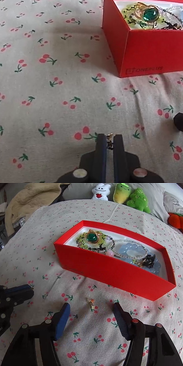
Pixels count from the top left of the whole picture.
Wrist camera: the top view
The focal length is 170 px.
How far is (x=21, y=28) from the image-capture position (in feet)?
0.69

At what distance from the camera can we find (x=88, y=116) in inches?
5.54

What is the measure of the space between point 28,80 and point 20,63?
27 millimetres

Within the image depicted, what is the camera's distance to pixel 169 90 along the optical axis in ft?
0.53

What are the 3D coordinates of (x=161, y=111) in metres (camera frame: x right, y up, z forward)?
(0.063, -0.018, 0.146)

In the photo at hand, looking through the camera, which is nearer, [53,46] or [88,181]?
[88,181]

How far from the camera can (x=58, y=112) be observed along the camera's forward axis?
141mm

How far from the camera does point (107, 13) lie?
17.8cm

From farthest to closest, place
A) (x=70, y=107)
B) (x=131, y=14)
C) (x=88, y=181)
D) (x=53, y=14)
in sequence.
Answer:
(x=53, y=14), (x=131, y=14), (x=70, y=107), (x=88, y=181)

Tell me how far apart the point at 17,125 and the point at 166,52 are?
0.15 metres

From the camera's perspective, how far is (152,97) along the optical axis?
0.15 metres

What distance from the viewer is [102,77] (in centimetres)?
16.2

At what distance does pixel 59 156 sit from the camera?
122 mm

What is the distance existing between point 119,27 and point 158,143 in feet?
0.35

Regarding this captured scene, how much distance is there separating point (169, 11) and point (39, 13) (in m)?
0.18

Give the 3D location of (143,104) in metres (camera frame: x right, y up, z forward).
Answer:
(0.046, -0.012, 0.149)

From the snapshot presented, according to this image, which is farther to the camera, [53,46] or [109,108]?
[53,46]
